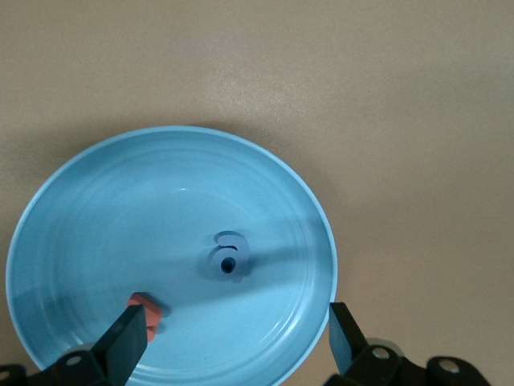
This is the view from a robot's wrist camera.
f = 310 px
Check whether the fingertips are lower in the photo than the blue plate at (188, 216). Yes
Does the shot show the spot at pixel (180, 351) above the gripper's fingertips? No
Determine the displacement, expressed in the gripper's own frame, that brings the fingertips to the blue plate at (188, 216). 3.5 centimeters to the left, then 4.0 centimeters up, then 4.5 centimeters forward
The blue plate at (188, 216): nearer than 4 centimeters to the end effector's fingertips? No
